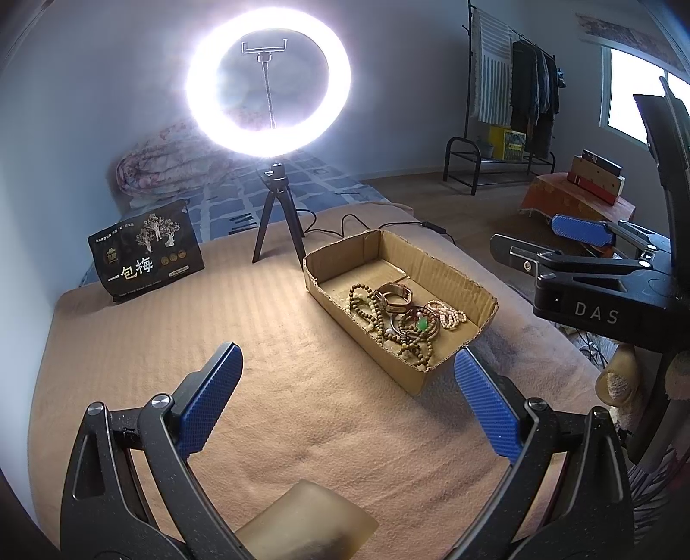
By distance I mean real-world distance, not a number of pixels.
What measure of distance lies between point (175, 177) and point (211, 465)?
3.666ft

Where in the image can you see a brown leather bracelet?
(395,297)

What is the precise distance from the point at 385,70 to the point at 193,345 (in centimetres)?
197.5

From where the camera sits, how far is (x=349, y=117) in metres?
1.617

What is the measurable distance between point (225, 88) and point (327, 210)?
42.9 centimetres

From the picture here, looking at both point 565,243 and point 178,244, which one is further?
point 565,243

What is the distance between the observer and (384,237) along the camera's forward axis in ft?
1.576

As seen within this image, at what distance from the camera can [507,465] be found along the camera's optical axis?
19.5 centimetres

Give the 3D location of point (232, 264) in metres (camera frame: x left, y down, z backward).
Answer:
(0.234, -0.016, -0.513)

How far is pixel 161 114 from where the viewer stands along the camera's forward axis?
84.8cm

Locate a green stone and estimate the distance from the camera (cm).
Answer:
(421,324), 36.1 cm

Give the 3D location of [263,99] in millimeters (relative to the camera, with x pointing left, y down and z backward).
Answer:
(133, -276, -346)

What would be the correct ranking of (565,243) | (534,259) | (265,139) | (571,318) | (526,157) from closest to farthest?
1. (571,318)
2. (534,259)
3. (265,139)
4. (565,243)
5. (526,157)

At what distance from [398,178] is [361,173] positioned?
29.9cm

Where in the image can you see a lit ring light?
(268, 82)

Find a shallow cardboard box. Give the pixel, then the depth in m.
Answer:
(457, 276), 0.374 m

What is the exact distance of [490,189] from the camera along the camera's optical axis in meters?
1.828

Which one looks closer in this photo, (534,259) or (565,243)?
(534,259)

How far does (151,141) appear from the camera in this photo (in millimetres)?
782

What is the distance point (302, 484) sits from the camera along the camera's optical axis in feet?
0.653

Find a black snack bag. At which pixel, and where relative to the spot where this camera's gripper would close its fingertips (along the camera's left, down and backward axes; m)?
(147,254), offset (0.395, -0.069, -0.289)

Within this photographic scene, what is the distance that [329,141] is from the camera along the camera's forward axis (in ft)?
5.471
